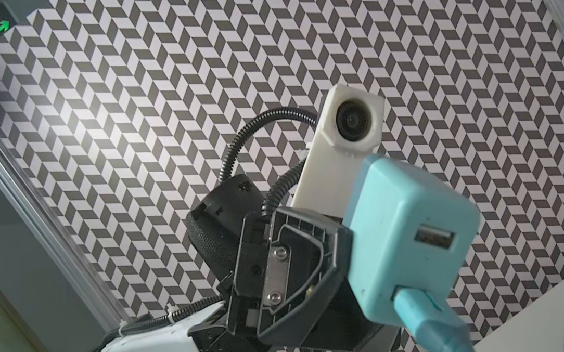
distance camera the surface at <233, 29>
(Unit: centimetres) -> roughly 68.0 cm
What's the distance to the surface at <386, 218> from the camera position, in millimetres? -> roughly 97 mm
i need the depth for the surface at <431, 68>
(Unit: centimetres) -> roughly 65.2 cm
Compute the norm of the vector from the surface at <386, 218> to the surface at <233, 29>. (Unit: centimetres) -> roughly 64.3 cm
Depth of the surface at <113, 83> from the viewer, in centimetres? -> roughly 70.0 cm
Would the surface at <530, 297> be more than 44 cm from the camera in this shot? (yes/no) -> yes
